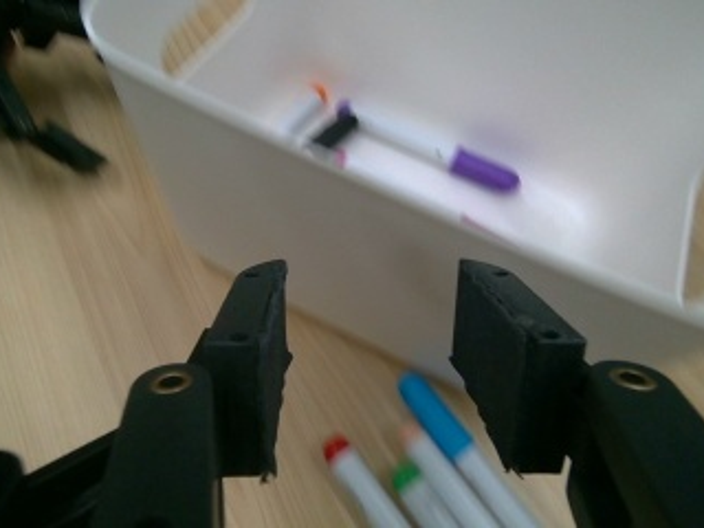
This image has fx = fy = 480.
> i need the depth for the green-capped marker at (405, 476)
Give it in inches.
9.1
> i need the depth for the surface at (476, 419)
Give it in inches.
10.3
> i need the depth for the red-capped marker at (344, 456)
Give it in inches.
9.1
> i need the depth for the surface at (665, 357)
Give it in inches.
6.2
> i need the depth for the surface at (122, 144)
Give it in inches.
12.6
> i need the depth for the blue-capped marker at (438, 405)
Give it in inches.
9.7
